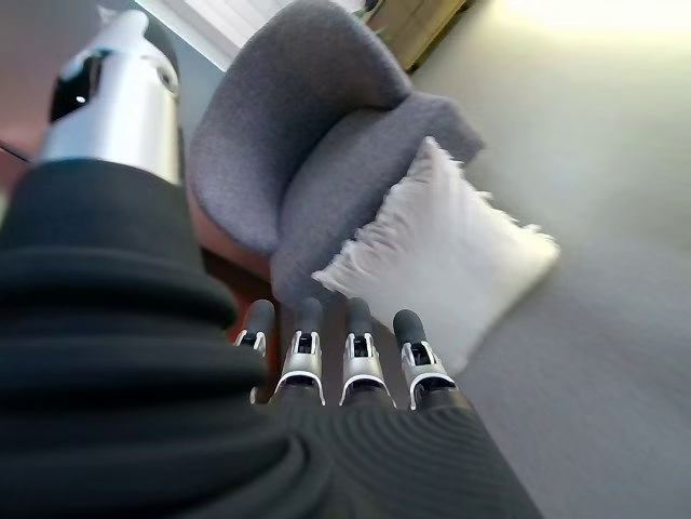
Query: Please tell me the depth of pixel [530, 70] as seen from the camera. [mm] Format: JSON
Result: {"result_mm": 1247}
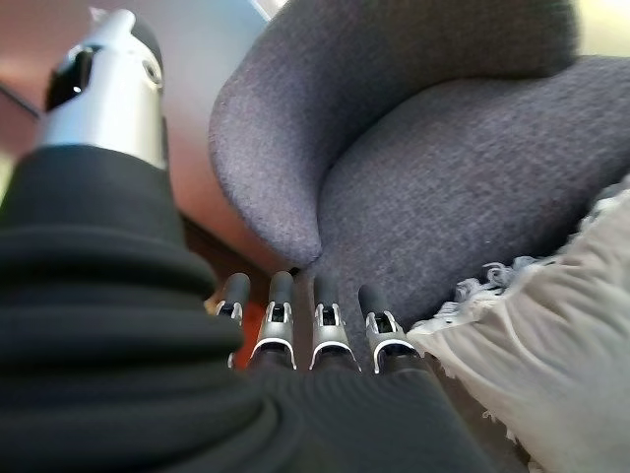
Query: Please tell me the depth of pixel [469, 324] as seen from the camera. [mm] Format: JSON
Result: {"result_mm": 396}
